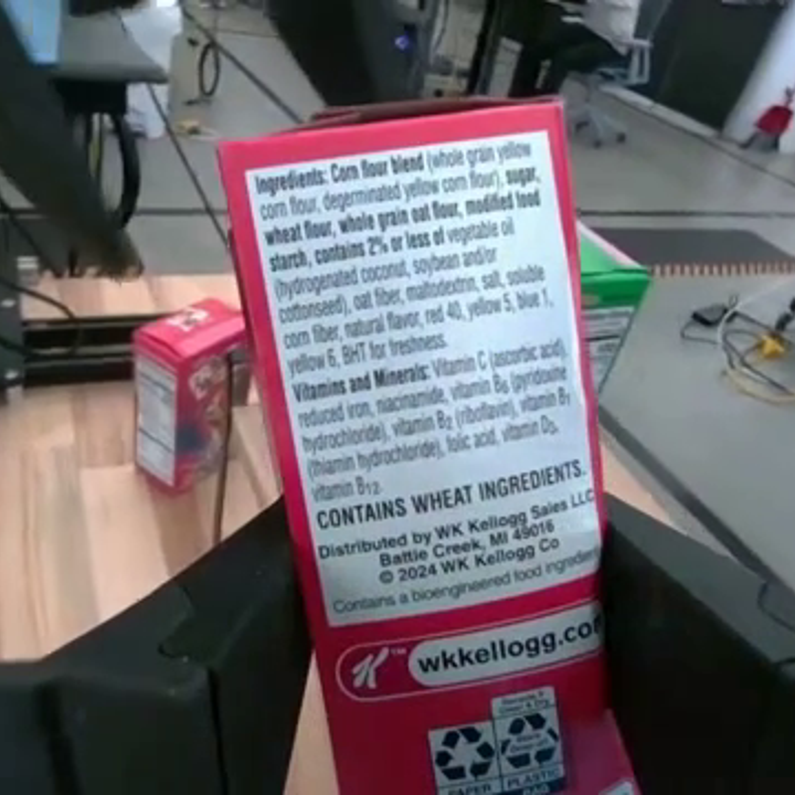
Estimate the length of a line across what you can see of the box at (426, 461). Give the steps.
Actual size ≈ 3.9 cm
Edges: (283, 484), (595, 435)
Size in pixels = sqrt((595 - 283)^2 + (484 - 435)^2) = 316 px
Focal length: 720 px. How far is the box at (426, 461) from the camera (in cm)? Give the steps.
Distance = focal length * actual size / size in pixels = 720 * 3.9 / 316 = 8.9 cm
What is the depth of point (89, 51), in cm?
88.4
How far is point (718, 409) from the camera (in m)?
2.275
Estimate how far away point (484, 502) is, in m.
0.090
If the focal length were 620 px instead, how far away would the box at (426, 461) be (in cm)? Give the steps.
Distance = focal length * actual size / size in pixels = 620 * 3.9 / 316 = 7.7 cm
